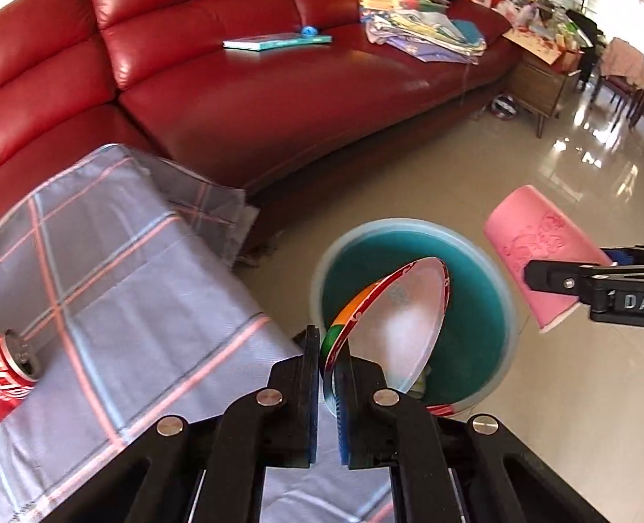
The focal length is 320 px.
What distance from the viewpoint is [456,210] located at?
0.980 meters

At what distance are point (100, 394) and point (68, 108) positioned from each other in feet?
2.761

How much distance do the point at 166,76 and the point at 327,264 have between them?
0.766 meters

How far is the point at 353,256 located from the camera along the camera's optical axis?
36.2 cm

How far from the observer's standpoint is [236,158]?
51.0 cm

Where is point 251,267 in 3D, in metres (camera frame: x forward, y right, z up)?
(0.823, -0.184, -0.016)

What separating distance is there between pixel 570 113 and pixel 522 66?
1.144 meters

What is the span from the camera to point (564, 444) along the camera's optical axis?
0.537m

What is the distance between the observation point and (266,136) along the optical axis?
0.544 metres

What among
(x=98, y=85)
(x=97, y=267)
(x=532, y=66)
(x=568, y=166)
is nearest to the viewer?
(x=97, y=267)

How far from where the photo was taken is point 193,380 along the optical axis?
8.17 inches

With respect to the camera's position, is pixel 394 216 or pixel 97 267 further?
pixel 394 216

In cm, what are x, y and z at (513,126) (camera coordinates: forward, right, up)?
(142.2, 105.8, 74.5)

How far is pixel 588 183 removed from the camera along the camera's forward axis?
1188 mm

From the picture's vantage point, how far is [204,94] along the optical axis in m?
0.602

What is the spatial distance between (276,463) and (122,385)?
7.88 inches

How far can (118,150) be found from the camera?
0.370m

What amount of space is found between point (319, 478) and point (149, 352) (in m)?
0.156

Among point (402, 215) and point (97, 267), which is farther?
point (402, 215)

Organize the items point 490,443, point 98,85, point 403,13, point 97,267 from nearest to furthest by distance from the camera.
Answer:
point 490,443 < point 97,267 < point 98,85 < point 403,13

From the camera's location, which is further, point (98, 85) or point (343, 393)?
point (98, 85)

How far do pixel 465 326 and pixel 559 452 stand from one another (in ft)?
1.888

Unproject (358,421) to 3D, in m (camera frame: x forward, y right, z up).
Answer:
(0.076, 0.009, -0.042)
